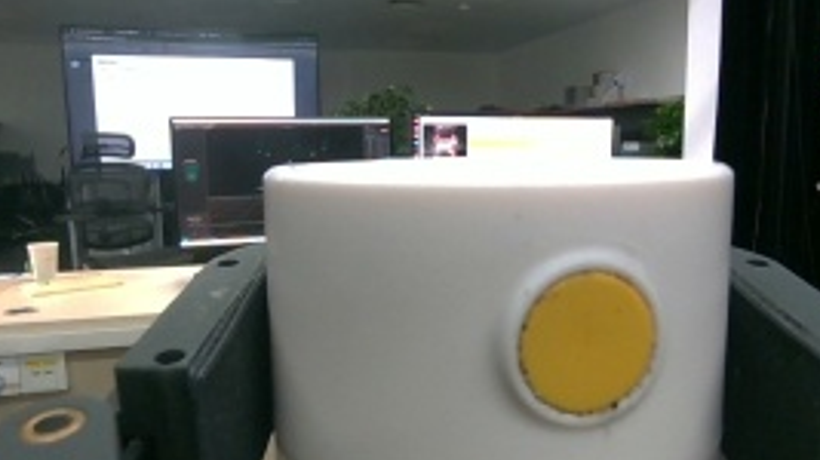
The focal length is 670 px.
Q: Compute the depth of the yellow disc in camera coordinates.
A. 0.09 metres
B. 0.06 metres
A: B. 0.06 metres
